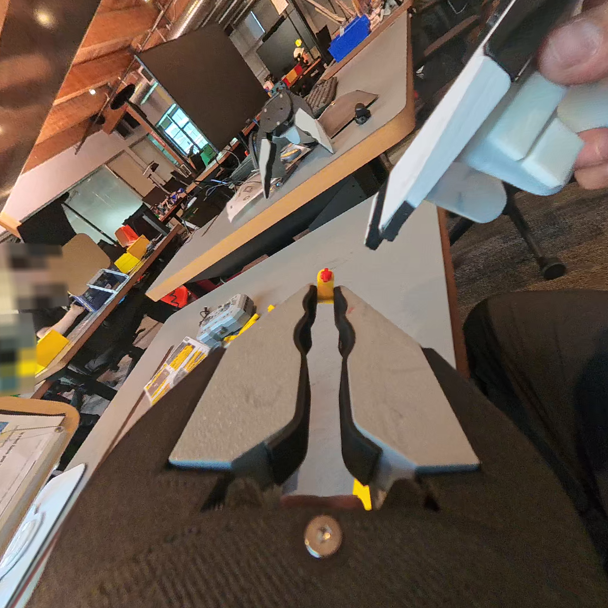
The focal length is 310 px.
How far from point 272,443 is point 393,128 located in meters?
0.483

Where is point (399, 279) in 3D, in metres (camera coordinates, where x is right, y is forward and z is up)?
(0.103, 0.325, 0.024)

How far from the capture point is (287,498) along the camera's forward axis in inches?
4.22

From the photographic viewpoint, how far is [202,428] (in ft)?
0.235

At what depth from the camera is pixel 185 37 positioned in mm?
1160

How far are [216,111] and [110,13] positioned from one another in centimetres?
635.4

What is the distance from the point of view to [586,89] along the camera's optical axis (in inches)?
5.01

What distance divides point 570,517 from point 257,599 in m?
0.055

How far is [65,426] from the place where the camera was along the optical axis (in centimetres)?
56.3

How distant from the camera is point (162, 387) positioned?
56.9 centimetres

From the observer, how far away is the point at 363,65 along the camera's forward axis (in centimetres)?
99.2

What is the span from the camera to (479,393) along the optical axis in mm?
75

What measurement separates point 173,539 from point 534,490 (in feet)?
0.213

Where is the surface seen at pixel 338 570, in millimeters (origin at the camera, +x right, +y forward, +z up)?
(5, 44, -40)

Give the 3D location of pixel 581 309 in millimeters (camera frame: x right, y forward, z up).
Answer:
(275, 287, -6)

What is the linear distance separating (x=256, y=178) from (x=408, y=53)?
16.96 inches

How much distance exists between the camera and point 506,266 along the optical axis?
1078 mm

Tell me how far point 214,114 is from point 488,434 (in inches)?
52.31
